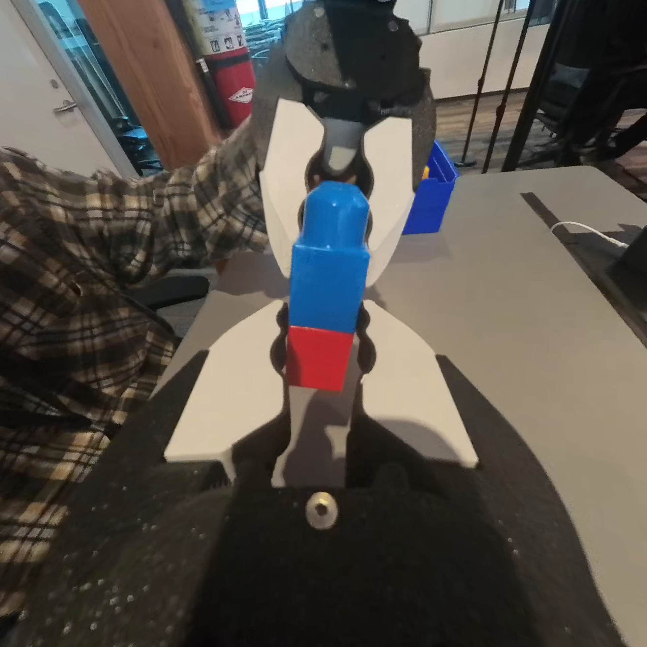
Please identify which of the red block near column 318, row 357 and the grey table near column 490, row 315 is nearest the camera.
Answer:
The red block, I think.
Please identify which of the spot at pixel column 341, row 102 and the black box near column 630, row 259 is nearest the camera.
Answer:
The spot at pixel column 341, row 102, I think.
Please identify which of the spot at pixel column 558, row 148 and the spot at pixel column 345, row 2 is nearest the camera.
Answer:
The spot at pixel column 345, row 2, I think.
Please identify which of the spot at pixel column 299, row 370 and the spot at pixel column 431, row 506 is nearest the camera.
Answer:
The spot at pixel column 431, row 506, I think.
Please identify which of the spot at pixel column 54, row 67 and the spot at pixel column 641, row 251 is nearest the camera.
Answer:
The spot at pixel column 641, row 251, I think.
